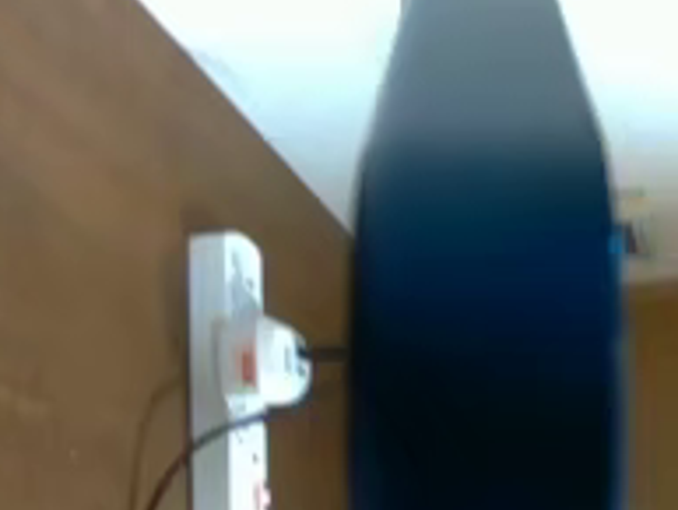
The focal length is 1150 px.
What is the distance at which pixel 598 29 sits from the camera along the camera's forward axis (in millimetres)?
699

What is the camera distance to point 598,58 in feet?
2.395

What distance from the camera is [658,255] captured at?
1048 millimetres

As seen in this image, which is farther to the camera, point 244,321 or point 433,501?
point 244,321

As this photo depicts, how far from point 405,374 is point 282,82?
2.405 ft

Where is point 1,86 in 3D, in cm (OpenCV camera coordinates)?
(-15.1, -7.6, 54.8)

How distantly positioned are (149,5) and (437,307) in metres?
0.664

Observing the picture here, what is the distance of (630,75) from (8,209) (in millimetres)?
410

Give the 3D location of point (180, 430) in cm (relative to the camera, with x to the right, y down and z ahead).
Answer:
(-8.9, 10.2, 67.5)

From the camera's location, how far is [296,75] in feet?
2.503

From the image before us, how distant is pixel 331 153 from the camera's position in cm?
86.8

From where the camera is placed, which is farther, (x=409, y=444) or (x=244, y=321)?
(x=244, y=321)

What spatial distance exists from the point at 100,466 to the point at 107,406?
31mm

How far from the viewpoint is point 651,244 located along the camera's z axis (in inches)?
40.18

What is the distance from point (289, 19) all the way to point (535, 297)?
66.5 centimetres

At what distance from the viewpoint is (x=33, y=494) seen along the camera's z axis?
53.2 centimetres

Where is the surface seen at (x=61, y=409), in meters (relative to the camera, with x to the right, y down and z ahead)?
(-0.130, 0.074, 0.561)

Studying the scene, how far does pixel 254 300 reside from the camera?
728 millimetres

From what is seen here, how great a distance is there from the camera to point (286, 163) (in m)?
0.883

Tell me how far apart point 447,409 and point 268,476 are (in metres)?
0.753

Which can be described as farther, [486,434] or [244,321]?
[244,321]
